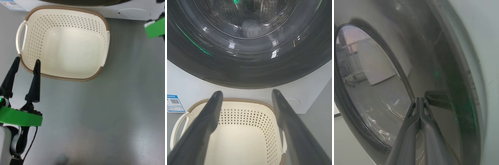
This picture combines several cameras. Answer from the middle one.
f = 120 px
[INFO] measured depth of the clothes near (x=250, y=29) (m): 0.307
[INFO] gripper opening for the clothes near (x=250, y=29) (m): 0.044
